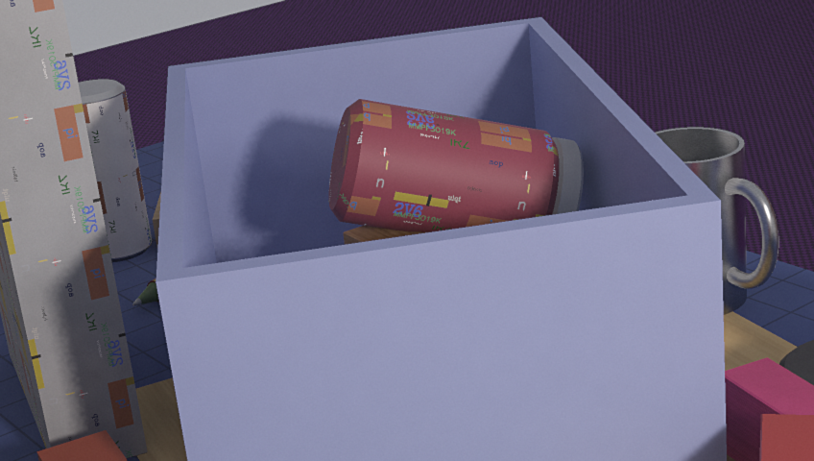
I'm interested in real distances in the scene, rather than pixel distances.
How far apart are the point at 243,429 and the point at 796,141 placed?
3.299 meters

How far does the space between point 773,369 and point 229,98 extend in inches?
16.64

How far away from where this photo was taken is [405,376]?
0.697m

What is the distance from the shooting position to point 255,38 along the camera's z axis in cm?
538.4

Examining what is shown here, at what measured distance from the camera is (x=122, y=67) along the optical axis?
5.189 m

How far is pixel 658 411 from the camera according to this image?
72.2cm

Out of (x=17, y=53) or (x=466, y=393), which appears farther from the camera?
(x=17, y=53)

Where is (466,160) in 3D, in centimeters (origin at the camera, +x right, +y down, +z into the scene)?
(3.4, -4.0, 85.4)

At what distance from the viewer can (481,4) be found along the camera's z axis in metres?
5.531

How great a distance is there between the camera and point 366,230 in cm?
88.9

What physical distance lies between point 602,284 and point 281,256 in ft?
0.490

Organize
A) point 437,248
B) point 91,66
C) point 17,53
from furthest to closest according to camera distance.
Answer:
point 91,66 > point 17,53 > point 437,248

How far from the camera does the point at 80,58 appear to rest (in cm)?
538.0

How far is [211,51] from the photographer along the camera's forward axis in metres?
5.278

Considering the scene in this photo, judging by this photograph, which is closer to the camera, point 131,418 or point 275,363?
point 275,363

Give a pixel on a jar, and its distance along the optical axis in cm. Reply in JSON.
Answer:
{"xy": [446, 170], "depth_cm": 85.1}

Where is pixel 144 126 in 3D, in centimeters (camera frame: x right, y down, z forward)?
(-79.4, -31.5, 450.4)

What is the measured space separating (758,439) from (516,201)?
0.195 metres
